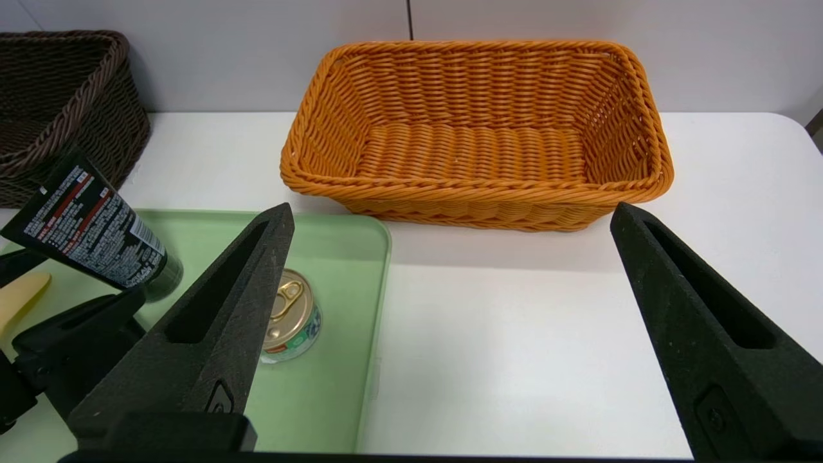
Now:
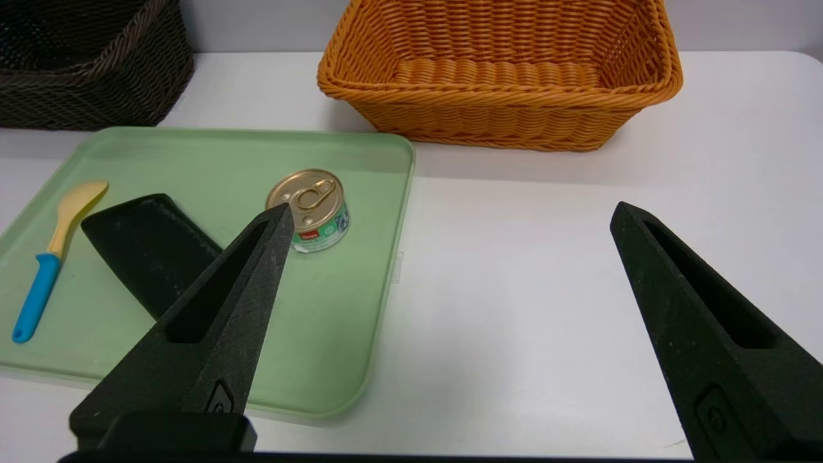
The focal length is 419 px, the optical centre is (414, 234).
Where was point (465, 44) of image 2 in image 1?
[441, 109]
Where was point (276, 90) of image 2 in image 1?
[240, 158]
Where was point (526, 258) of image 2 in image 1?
[515, 364]
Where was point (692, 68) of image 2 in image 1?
[676, 135]
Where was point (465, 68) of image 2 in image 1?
[441, 135]
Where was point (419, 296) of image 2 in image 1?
[400, 414]
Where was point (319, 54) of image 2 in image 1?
[286, 114]
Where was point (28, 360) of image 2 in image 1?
out of view
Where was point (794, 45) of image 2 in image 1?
[773, 107]
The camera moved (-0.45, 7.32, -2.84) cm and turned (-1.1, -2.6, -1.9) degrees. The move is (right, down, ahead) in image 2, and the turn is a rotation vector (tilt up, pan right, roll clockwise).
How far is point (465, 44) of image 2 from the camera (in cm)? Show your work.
In image 1: (441, 109)
Lens distortion: small
Corrected for the turn = (441, 109) rotated by (1.1, 2.6, 1.9) degrees = (465, 101)
Shift in y = 101 - 44 = 57 px
Pixels from centre = 101 - 234 = -133 px
Depth = (focal length * move down - pixels from centre * move ahead) / shift = (419 * 7.32 - (-133) * (-2.84)) / 57 = (3067.08 - 377.72) / 57 = 2689.36 / 57 = 47.2 cm
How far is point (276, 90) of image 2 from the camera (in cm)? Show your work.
In image 1: (240, 158)
Lens distortion: small
Corrected for the turn = (240, 158) rotated by (1.1, 2.6, 1.9) degrees = (264, 146)
Shift in y = 146 - 90 = 56 px
Pixels from centre = 146 - 234 = -88 px
Depth = (focal length * move down - pixels from centre * move ahead) / shift = (419 * 7.32 - (-88) * (-2.84)) / 56 = (3067.08 - 249.92) / 56 = 2817.16 / 56 = 50.3 cm
